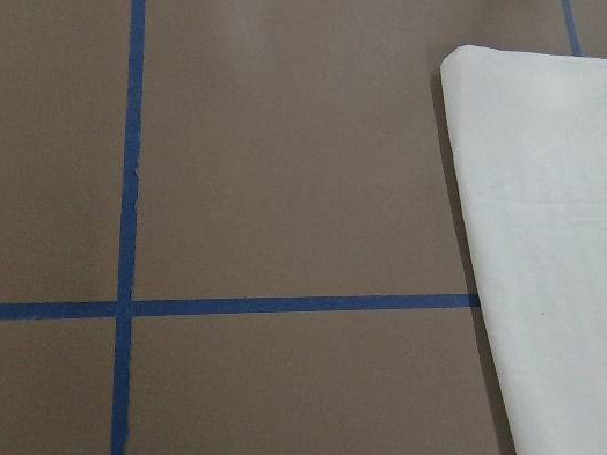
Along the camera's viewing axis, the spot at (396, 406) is 14.4 in out.
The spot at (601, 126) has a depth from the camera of 18.8 in.
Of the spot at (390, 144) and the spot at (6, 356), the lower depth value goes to the spot at (6, 356).
